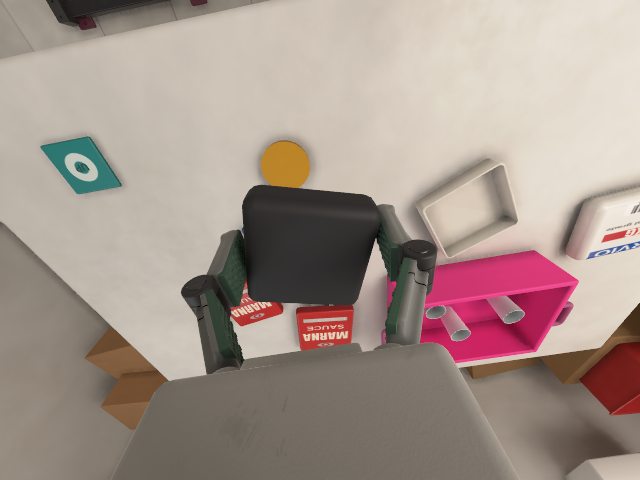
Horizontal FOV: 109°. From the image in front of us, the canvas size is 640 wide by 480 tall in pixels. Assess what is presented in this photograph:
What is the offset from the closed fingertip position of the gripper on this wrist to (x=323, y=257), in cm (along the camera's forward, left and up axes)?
(-1.8, -1.0, -1.2)

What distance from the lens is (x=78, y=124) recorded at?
426mm

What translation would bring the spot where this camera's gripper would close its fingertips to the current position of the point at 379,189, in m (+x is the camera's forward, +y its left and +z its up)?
(0.369, -0.144, 0.114)

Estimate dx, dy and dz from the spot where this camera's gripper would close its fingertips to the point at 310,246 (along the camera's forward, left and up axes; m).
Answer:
(-0.023, -0.002, -0.005)

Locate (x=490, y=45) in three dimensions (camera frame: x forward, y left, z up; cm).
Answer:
(39.6, -29.4, 33.5)

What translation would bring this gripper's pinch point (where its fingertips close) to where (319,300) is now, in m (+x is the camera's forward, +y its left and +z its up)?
(0.002, -0.007, -0.044)

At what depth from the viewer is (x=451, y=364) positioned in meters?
0.05

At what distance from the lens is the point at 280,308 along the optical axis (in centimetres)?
68.8

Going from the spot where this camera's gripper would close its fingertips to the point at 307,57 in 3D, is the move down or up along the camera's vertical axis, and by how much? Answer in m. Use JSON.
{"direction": "up", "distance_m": 0.309}

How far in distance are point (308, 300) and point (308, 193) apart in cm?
7.3

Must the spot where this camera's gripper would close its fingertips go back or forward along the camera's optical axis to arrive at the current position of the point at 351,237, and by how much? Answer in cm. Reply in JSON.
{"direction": "back", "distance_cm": 2.5}

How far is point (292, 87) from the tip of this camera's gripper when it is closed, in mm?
376

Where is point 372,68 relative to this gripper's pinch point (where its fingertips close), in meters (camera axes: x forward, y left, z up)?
(0.247, -0.100, 0.300)

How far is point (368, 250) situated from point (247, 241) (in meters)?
0.07

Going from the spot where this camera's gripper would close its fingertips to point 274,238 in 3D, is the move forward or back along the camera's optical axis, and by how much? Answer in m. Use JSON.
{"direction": "back", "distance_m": 0.027}

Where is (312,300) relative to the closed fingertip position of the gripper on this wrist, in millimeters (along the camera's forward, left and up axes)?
(1, -2, -44)

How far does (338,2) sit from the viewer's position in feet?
1.17

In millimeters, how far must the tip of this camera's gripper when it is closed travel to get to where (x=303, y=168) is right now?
352

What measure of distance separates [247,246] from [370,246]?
0.07 meters

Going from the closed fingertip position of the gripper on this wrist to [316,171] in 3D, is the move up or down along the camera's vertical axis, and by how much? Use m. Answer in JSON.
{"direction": "up", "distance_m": 0.147}
